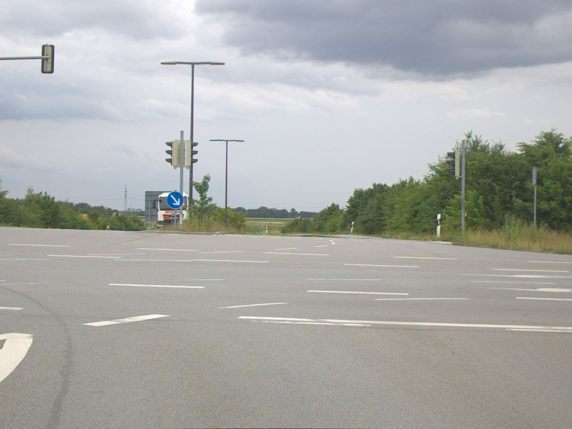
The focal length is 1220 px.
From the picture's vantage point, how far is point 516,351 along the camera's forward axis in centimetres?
1205

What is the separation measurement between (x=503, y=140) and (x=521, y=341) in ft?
128

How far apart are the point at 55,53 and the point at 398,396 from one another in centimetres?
3669

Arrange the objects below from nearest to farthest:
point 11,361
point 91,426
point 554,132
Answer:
1. point 91,426
2. point 11,361
3. point 554,132

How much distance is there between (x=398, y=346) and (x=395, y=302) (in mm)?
4457

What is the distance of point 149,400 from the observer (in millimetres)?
8814

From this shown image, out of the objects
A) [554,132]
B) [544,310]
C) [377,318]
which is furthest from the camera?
[554,132]

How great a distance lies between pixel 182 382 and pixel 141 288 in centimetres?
823

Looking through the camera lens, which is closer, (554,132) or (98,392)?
(98,392)

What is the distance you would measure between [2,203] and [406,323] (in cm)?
5316

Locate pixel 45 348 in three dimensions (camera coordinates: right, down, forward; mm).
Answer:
(-2186, 1208, 11099)

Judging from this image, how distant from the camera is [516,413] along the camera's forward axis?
341 inches

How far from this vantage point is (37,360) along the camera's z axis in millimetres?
10418

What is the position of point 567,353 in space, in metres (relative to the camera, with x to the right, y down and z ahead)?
(2.73, 1.34, 11.96)

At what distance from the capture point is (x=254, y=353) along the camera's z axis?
1132 cm

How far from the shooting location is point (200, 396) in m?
9.13

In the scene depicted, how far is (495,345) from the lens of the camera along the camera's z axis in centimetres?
1251

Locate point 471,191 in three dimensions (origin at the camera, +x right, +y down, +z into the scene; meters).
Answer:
(7.40, -0.91, 48.97)

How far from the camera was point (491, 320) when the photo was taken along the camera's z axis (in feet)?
48.5

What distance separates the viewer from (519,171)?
160ft

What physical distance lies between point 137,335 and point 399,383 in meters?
3.44

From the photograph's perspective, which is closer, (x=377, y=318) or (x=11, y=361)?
(x=11, y=361)

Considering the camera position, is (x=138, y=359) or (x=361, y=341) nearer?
(x=138, y=359)
